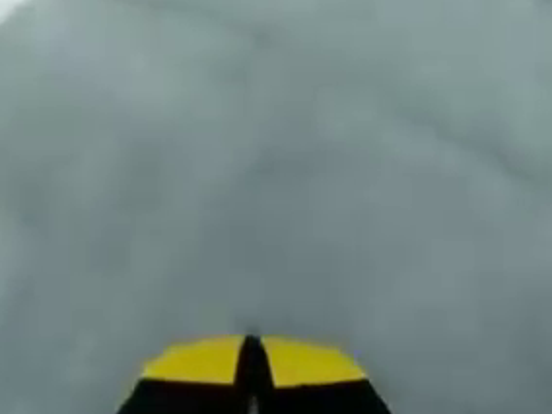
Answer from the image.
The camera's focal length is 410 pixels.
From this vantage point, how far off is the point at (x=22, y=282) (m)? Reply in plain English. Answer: The depth is 0.117m.
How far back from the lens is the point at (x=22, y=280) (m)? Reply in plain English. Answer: 0.118m or so.
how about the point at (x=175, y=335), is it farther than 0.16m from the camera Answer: no
